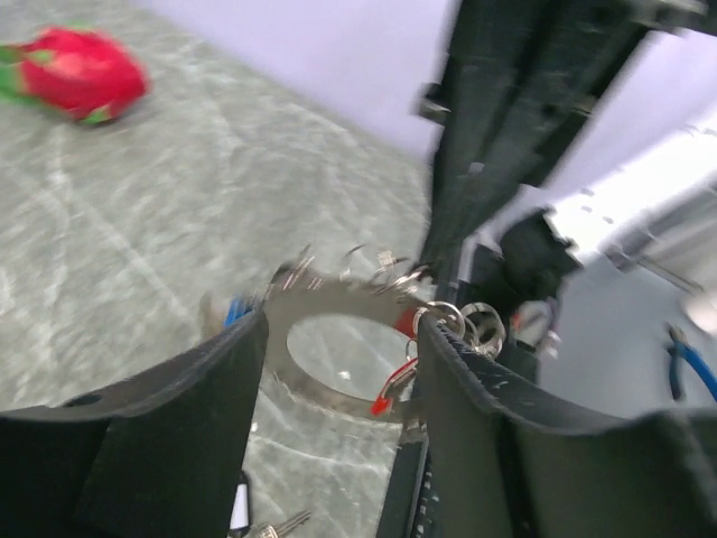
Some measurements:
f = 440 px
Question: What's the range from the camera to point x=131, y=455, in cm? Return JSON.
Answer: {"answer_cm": 6.3}

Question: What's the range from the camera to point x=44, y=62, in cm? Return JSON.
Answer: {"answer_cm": 44.0}

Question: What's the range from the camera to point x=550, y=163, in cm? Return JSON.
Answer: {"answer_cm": 20.6}

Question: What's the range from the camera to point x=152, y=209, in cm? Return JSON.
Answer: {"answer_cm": 47.7}

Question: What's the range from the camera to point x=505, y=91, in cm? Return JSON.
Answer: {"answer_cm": 16.2}

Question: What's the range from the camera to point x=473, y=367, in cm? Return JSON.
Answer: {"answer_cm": 9.7}

